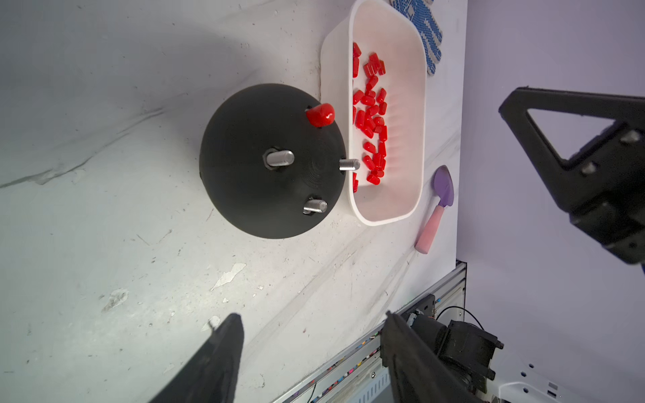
Taken left-right from the claw, the bare protruding screw at (348, 164) is located 2.3 cm to the right.
The bare protruding screw at (348, 164) lies ahead of the gripper tips, along the gripper axis, by 10.1 cm.
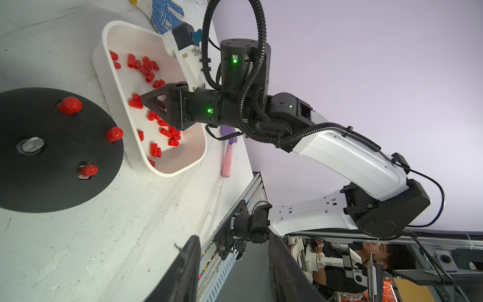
Taken left-right from the claw, the white tray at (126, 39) is located 19.7 cm to the left.
The white tray lies ahead of the gripper tips, along the gripper axis, by 28.9 cm.
